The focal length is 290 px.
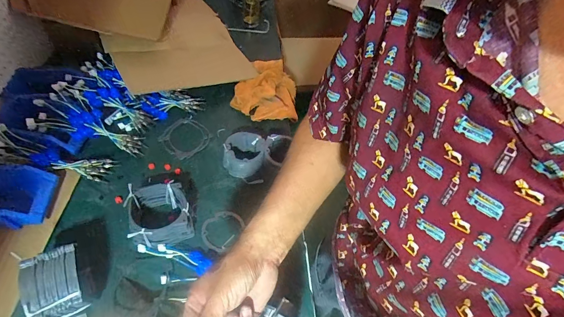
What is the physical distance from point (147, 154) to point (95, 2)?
0.728 m

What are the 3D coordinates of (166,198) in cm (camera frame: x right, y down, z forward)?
(-27.4, 9.6, 67.6)

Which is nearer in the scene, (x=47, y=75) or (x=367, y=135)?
(x=367, y=135)

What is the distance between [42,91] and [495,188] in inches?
36.55

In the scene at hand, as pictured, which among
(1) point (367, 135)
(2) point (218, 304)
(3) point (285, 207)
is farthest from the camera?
(3) point (285, 207)

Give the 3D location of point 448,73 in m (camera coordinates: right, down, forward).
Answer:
(0.103, -0.052, 0.176)

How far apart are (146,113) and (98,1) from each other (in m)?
0.610

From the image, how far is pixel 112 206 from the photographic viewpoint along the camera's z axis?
66.4cm

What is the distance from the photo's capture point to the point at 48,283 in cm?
47.1

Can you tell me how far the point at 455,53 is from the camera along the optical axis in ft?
0.492

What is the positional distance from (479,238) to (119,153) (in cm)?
78.1

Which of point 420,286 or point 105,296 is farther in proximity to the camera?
point 105,296

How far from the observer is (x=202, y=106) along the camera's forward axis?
871 millimetres

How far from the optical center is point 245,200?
2.373 feet

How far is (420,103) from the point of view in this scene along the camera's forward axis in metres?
0.196

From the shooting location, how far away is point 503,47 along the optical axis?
161 mm

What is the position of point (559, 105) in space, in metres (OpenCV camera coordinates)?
(0.140, -0.027, 0.145)

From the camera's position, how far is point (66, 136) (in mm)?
696

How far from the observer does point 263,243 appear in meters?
0.348

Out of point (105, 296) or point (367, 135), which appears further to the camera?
point (105, 296)

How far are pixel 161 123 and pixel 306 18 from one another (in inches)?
58.82

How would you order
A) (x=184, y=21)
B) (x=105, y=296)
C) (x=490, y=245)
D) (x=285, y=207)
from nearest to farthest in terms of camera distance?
(x=490, y=245) < (x=285, y=207) < (x=105, y=296) < (x=184, y=21)

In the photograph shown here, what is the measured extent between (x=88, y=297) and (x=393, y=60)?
0.656 meters
